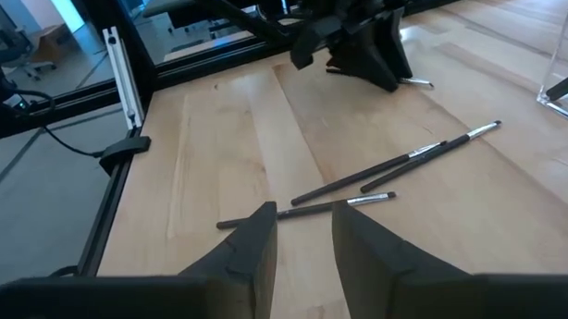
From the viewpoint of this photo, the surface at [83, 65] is 3718 millimetres away.
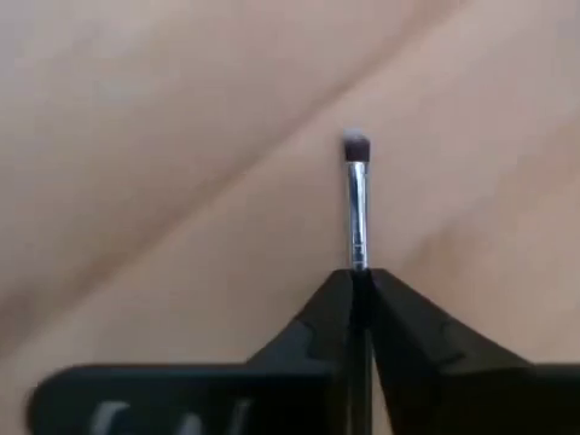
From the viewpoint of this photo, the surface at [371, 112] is 102 millimetres away.
